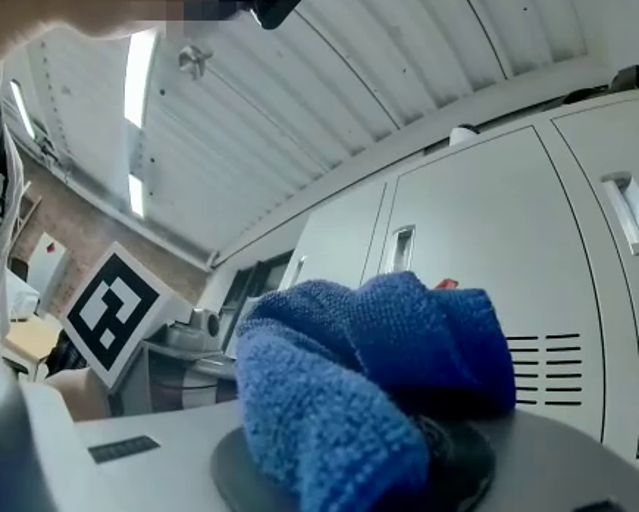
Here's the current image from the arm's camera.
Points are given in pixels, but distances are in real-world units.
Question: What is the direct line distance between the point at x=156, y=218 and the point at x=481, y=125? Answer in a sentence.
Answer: A string stretched from the point at x=156, y=218 to the point at x=481, y=125 would measure 5.69 meters.

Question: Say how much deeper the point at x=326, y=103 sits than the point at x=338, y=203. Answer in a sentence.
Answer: The point at x=326, y=103 sits deeper in the scene than the point at x=338, y=203, by 0.84 meters.

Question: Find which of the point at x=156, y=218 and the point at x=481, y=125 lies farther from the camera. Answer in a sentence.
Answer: Of the pair the point at x=156, y=218 and the point at x=481, y=125, the one farther out is the point at x=156, y=218.

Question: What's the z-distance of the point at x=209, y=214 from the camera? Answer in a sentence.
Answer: Seen from the camera, the point at x=209, y=214 lies at a depth of 3.45 meters.

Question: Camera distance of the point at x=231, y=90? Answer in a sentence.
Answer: Seen from the camera, the point at x=231, y=90 lies at a depth of 1.56 meters.

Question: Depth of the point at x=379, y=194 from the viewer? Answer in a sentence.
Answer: The distance from the camera to the point at x=379, y=194 is 0.44 meters.

